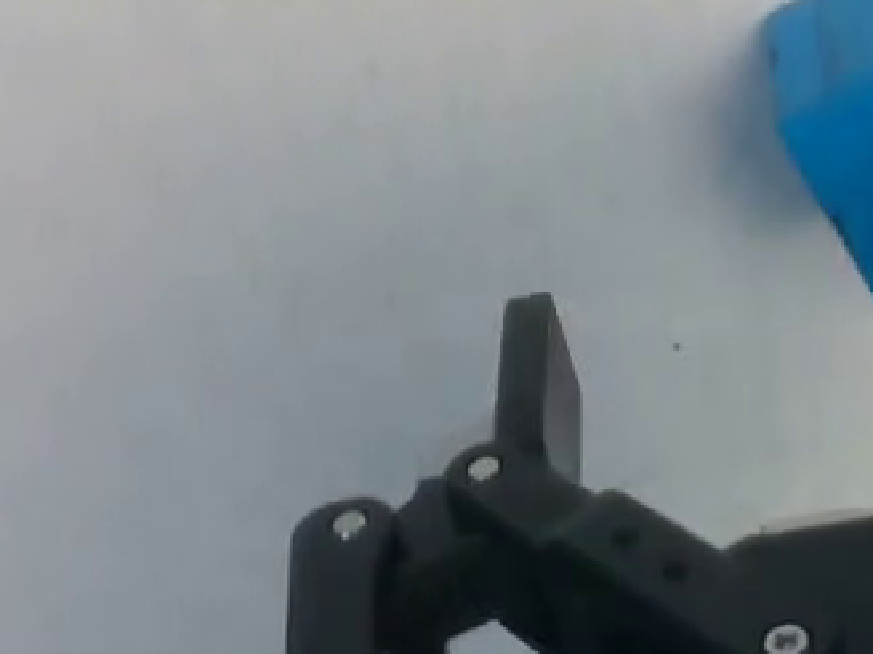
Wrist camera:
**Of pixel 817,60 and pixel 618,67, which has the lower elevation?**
Pixel 618,67.

